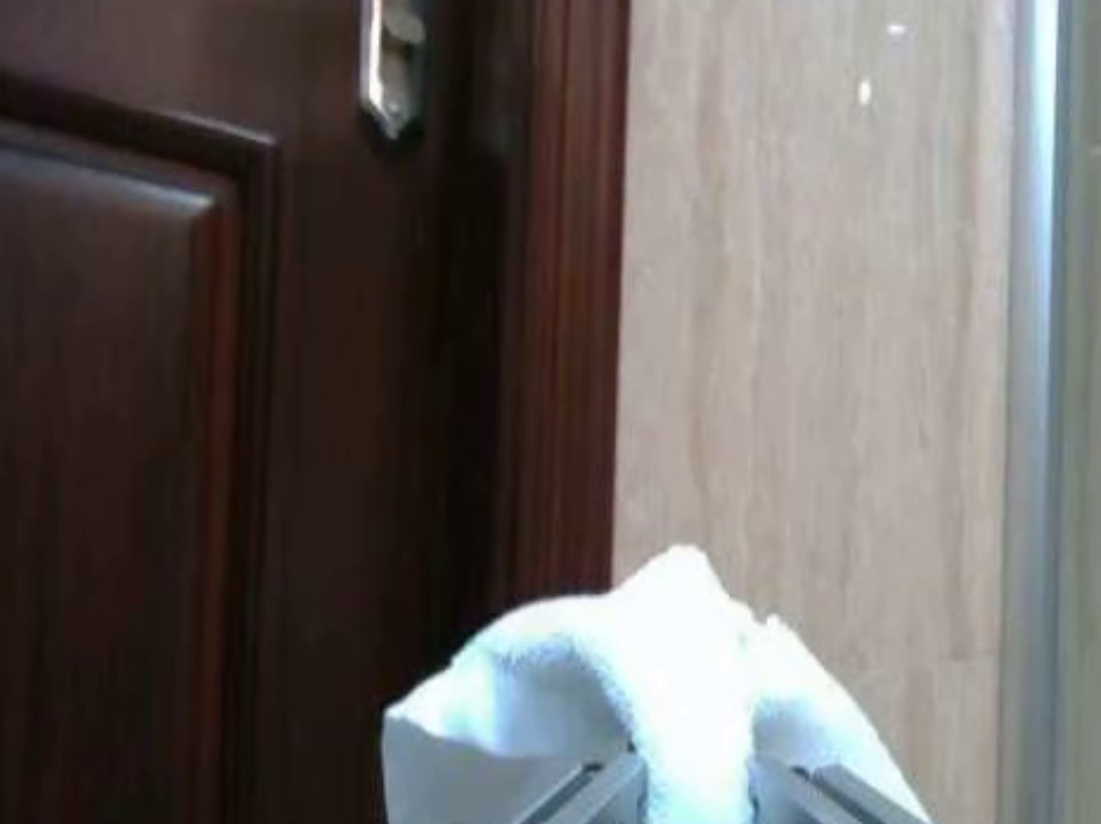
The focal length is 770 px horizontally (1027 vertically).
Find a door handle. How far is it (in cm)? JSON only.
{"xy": [394, 72], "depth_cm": 53.2}
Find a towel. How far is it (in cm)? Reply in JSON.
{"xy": [659, 664], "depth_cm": 19.4}
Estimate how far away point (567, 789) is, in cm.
16.3
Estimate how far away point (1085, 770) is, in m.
0.758
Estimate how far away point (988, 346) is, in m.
0.769
